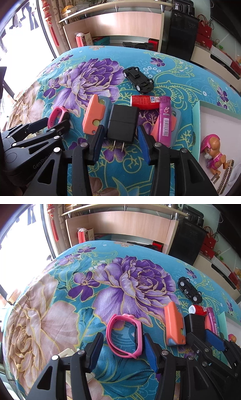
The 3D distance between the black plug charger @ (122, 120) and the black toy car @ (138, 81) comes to 0.085 meters.
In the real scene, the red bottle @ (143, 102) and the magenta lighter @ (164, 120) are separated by 0.047 meters, point to point.
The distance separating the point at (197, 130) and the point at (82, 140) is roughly 0.187 meters.
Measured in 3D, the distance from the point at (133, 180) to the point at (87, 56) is 0.372 meters.
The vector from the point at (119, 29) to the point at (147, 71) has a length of 1.294 meters.
